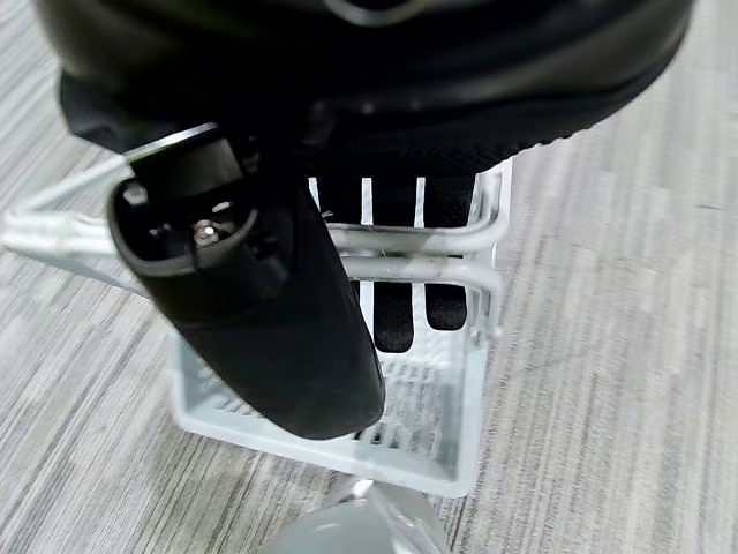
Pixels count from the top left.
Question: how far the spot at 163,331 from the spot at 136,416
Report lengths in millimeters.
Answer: 150 mm

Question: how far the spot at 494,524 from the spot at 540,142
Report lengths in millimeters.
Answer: 616 mm

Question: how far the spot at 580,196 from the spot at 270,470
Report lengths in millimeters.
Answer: 772 mm

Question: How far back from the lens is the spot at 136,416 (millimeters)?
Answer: 600 mm

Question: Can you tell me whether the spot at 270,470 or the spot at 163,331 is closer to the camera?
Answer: the spot at 270,470

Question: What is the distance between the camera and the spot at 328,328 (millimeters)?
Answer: 66 mm

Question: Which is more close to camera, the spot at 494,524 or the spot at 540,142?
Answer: the spot at 540,142

